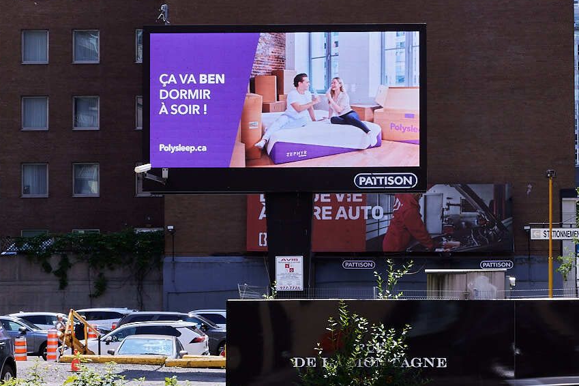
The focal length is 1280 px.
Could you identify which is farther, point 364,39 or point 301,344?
point 364,39

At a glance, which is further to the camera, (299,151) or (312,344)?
(299,151)

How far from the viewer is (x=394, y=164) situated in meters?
20.9

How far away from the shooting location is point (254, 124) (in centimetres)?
2046

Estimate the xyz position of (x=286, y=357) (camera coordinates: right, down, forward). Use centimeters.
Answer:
(-3, 186, 1451)

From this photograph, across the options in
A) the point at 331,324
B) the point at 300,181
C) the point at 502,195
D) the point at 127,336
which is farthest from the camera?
the point at 502,195

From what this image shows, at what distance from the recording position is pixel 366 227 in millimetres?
52772

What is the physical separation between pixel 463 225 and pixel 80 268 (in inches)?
684

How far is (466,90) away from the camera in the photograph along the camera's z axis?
2102 inches

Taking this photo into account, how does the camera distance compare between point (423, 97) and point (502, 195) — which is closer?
point (423, 97)

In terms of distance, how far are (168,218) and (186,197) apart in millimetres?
1208

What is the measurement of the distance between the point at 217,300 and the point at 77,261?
7484 millimetres

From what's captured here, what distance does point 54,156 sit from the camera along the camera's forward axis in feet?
201

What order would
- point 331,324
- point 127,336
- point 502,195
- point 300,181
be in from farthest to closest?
point 502,195 → point 127,336 → point 300,181 → point 331,324

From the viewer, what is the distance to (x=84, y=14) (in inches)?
2401

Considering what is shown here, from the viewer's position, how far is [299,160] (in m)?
20.7

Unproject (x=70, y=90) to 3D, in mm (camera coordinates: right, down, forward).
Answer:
(-10305, -4829, 61194)

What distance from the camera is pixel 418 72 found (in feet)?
69.6

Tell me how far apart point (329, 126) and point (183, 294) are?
33811 mm

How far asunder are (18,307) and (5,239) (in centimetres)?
366

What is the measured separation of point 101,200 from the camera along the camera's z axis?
6125 cm

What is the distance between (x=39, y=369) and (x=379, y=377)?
11.8 m

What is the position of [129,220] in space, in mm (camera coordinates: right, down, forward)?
(-7559, 1319, 61298)
